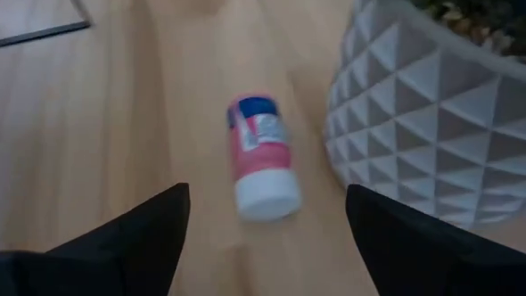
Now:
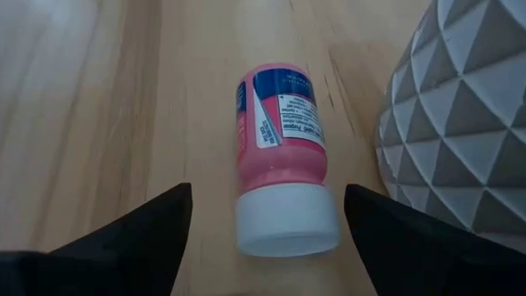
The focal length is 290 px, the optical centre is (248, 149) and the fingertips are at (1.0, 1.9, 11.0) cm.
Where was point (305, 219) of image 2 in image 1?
[278, 189]
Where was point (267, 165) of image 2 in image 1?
[252, 160]
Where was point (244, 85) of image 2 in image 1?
[231, 110]
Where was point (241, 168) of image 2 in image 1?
[235, 164]
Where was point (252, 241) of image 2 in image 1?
[247, 207]
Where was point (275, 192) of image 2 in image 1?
[258, 176]
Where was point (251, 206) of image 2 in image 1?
[245, 186]
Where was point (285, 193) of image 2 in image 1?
[265, 176]
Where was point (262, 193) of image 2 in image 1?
[250, 178]
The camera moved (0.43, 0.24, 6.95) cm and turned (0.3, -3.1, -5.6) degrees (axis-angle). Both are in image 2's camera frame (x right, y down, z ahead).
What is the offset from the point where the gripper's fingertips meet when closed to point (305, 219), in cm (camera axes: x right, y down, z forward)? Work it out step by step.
In image 1: (278, 189)
Lens distortion: small
Without the rotation = (278, 189) rotated by (-0.3, 3.1, 5.6) degrees = (290, 194)
Parallax in y = 194 - 219 = -25 px
Pixels from centre = 194 - 149 = 45 px
Depth = (focal length * move down - pixels from centre * move ahead) / parallax = (290 * 0.24 - 45 * 6.95) / (-25) = (69.6 - 312.75) / (-25) = -243.15 / (-25) = 9.7 cm
Right of the camera = (x - centre x) * depth / focal length = (305 - 248) * 9.7 / 290 = 1.9 cm
Down from the camera = (y - centre y) * depth / focal length = (219 - 149) * 9.7 / 290 = 2.3 cm
Offset = (right, down, depth) - fingertips = (1.9, 2.3, 9.7) - (1.0, 1.9, 11.0) = (0.9, 0.4, -1.3) cm
Would the fingertips close on that exact spot? yes
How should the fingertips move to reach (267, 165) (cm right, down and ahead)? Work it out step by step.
In image 1: (252, 160)
Lens distortion: small
Without the rotation = (252, 160) rotated by (-0.3, 3.1, 5.6) degrees = (267, 163)
Parallax in y = 163 - 165 = -2 px, too small to triangulate
Depth ≈ 10.1 cm
Right of the camera = (x - centre x) * depth / focal length = (267 - 248) * 10.1 / 290 = 0.7 cm
Down from the camera = (y - centre y) * depth / focal length = (165 - 149) * 10.1 / 290 = 0.6 cm
Offset = (right, down, depth) - fingertips = (0.7, 0.6, 10.1) - (1.0, 1.9, 11.0) = (-0.3, -1.3, -0.9) cm
Would the fingertips close on that exact spot? maybe
